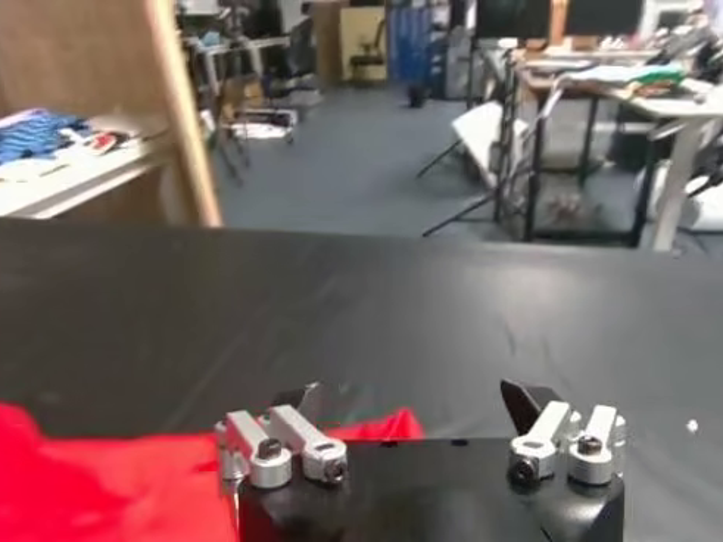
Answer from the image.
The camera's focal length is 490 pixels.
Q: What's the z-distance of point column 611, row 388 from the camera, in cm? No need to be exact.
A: It's about 35 cm away.
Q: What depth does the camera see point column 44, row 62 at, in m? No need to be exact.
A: Point column 44, row 62 sits about 1.41 m away.
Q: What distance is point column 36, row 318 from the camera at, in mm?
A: Its depth is about 485 mm.
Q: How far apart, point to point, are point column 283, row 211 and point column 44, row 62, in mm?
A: Just about 1677 mm.
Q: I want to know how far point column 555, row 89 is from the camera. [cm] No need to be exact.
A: Maybe 188 cm.
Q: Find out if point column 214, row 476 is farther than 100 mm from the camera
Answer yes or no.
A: yes
